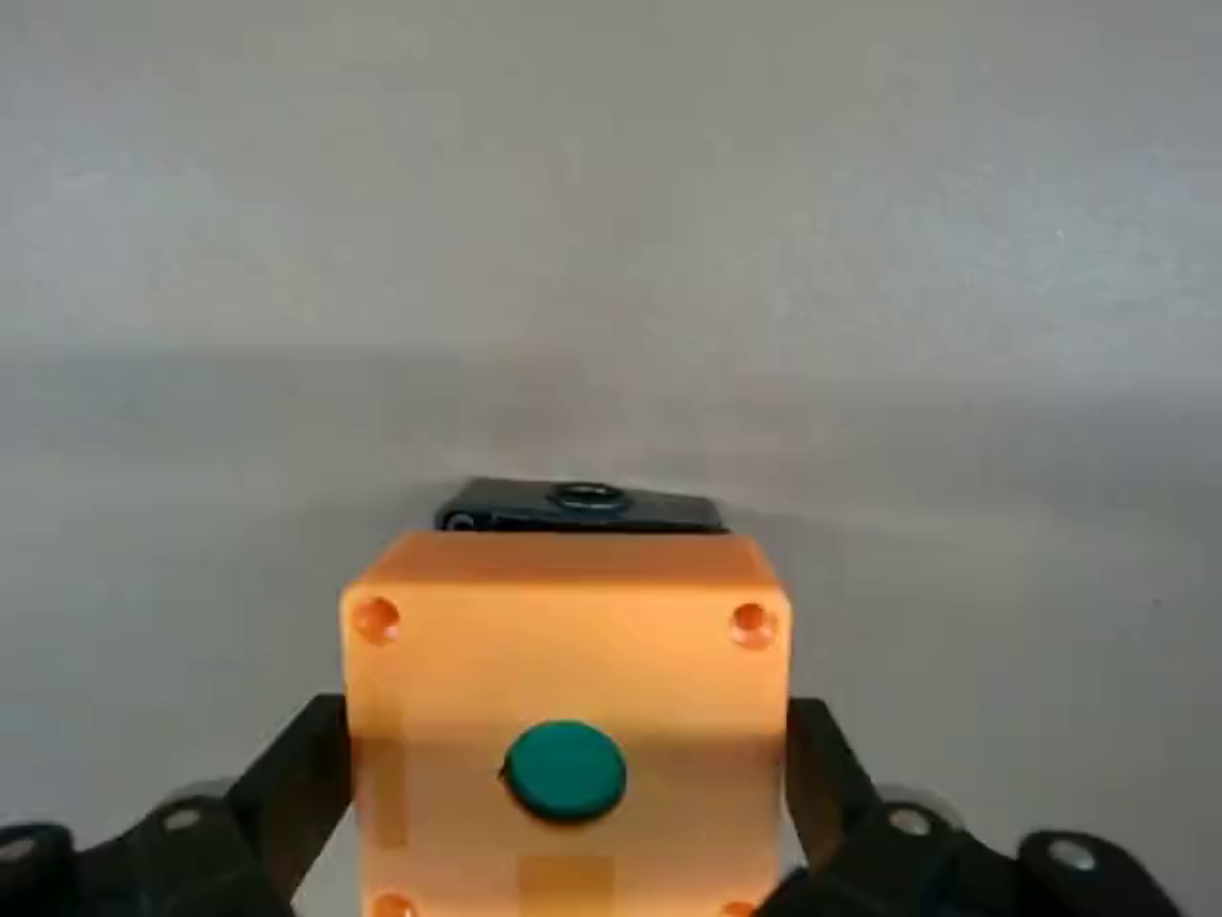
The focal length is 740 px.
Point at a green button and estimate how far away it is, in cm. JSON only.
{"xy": [568, 770], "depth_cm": 12.9}
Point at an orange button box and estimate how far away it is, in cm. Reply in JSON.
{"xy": [564, 612], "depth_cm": 12.6}
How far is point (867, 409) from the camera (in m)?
0.197
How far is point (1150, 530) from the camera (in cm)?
20.2
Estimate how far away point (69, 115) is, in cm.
18.6
